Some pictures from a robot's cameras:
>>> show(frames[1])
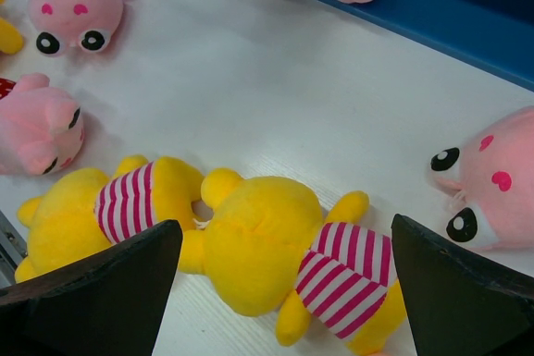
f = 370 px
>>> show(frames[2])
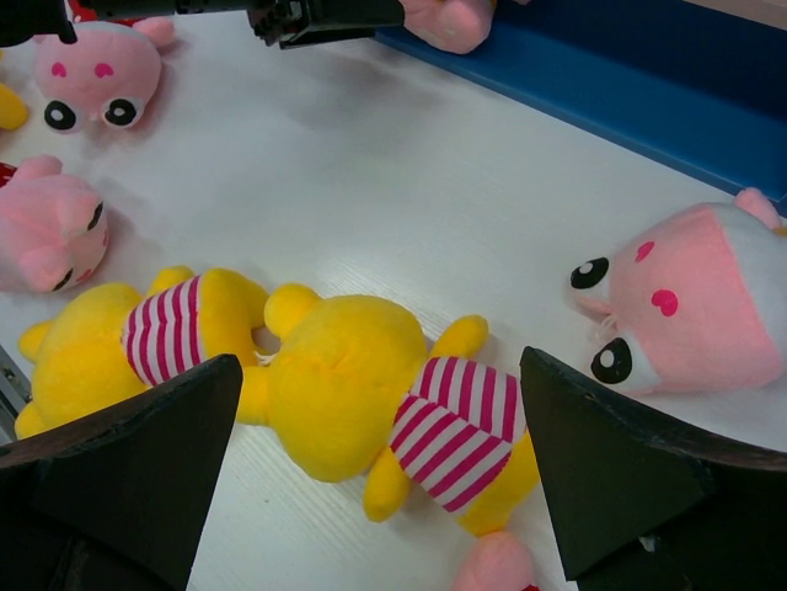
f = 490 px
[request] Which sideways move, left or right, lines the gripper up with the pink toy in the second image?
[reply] left
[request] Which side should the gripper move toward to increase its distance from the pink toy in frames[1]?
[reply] right
